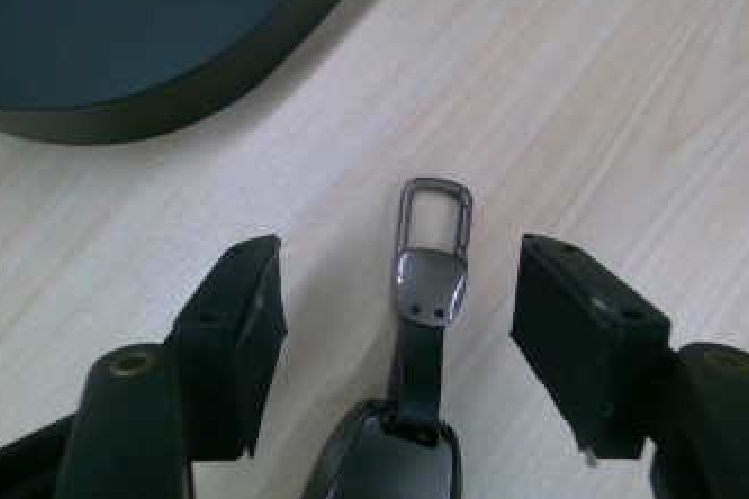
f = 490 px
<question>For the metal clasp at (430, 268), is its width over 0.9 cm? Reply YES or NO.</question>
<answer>YES</answer>
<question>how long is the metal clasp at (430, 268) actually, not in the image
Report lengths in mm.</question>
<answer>43 mm</answer>
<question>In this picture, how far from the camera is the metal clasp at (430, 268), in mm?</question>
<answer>138 mm</answer>
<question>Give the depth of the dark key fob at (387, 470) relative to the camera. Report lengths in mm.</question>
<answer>120 mm</answer>
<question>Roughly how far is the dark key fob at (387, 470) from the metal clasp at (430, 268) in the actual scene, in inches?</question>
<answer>2.1 in</answer>
